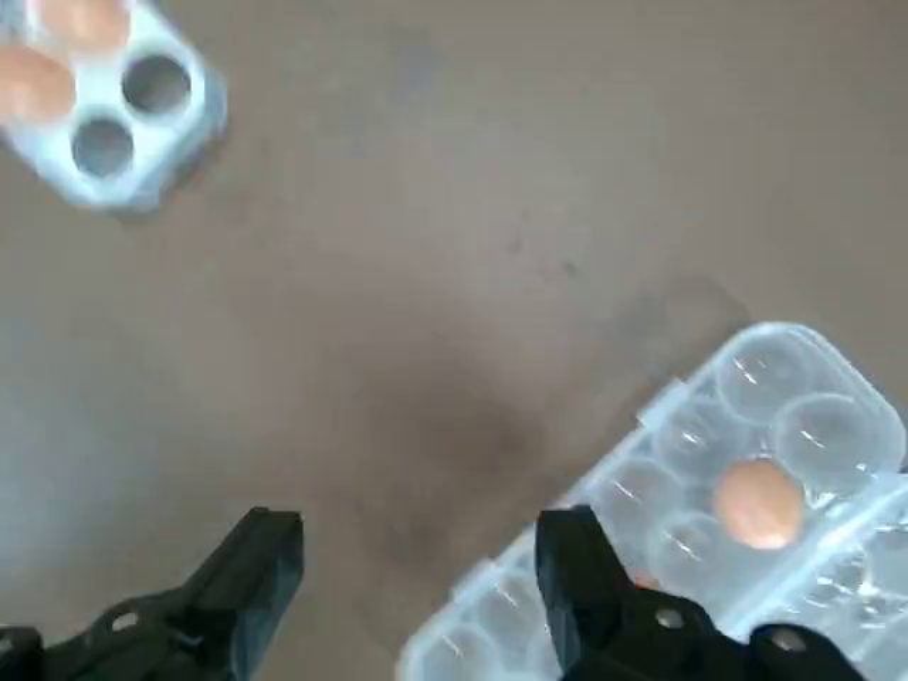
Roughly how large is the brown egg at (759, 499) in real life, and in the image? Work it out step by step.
Real size ≈ 4.5 cm
Edges: (759, 460), (759, 548)
Apparent size = 548 - 460 = 88 px
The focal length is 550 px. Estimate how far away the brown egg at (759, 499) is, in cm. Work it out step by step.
Distance from the camera = focal length · real size / apparent size = 550 · 4.5 / 88 = 28.1 cm
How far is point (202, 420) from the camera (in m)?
0.344
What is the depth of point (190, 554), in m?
0.353
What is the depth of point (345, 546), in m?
0.347
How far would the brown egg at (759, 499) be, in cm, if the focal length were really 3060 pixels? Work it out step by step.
Distance from the camera = focal length · real size / apparent size = 3060 · 4.5 / 88 = 156.5 cm
